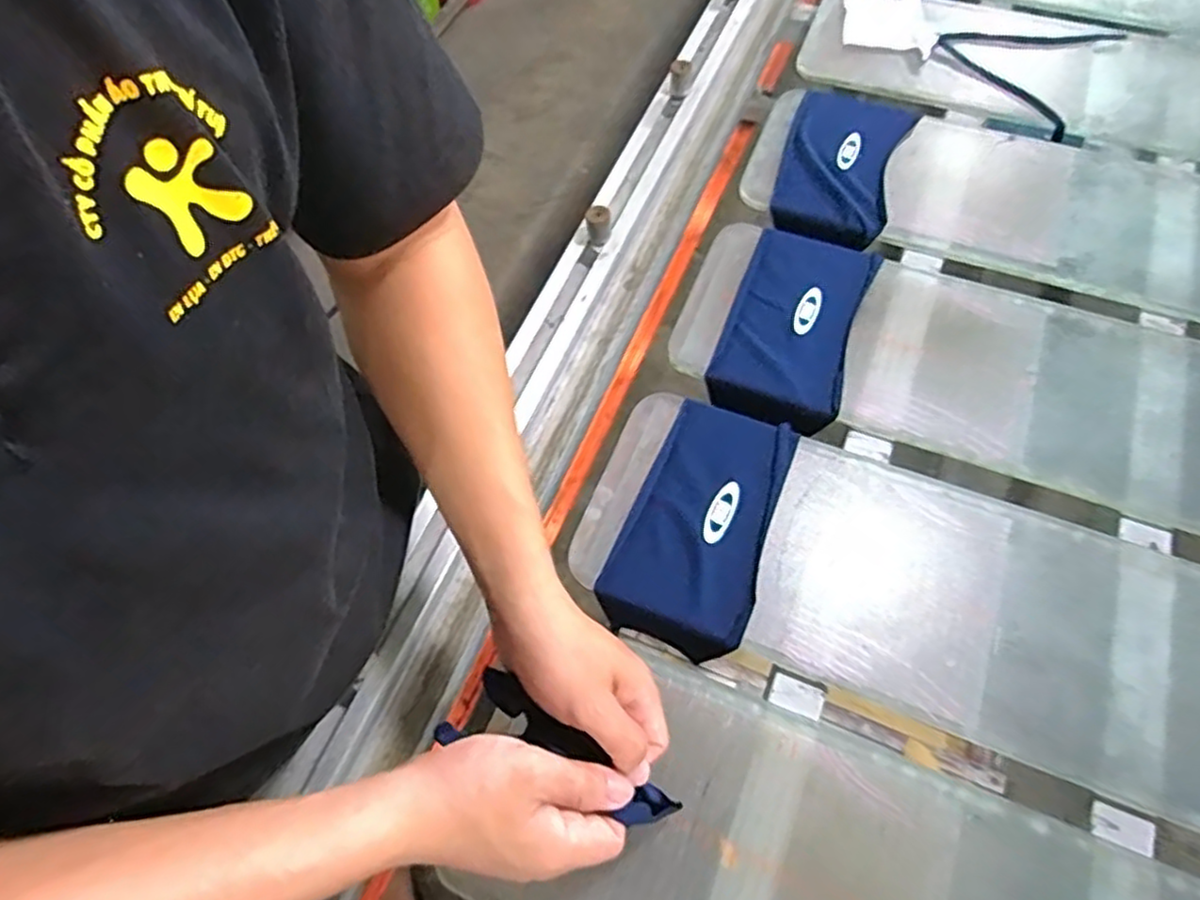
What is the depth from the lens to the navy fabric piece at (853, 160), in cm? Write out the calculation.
Opposite edges: (862, 98), (816, 239)
Physical size across the line of sight: about 16.9 cm
Size in the image = sqrt((862 - 816)^2 + (239 - 98)^2) = 148 px
Focal length: about 690 px
Depth = focal length * physical size / size in the image = 690 * 16.9 / 148 = 78.8 cm
